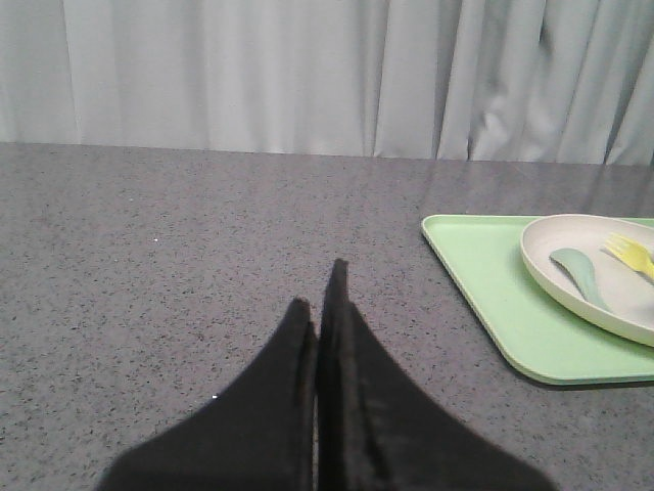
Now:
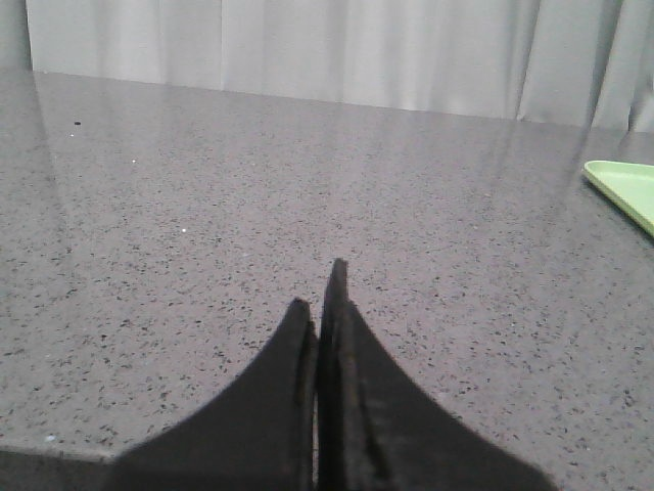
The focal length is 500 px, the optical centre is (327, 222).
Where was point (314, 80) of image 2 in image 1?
[177, 127]
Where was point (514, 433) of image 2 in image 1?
out of view
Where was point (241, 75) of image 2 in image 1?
[98, 126]
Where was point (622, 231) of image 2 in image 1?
[447, 297]
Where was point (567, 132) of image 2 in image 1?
[416, 167]
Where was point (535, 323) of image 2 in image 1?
hidden
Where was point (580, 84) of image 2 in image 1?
[425, 121]
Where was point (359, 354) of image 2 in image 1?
on the gripper
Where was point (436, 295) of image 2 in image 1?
hidden
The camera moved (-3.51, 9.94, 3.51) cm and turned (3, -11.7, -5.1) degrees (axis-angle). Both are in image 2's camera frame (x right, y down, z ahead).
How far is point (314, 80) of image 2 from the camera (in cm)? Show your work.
Same point in image 1: (177, 127)
Lens distortion: small
Without the rotation = (177, 127) rotated by (-3, 11.7, 5.1) degrees = (291, 149)
Shift in y = 149 - 80 = 69 px
Pixels from centre = 149 - 222 = -73 px
Depth = (focal length × move down - pixels from centre × move ahead) / shift = (500 × 9.94 - (-73) × 3.51) / 69 = (4970 - (-256.23)) / 69 = 5226.23 / 69 = 75.7 cm
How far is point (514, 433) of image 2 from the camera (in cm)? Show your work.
Same point in image 1: out of view, so can't triangulate
Estimated depth ≈ 20.1 cm
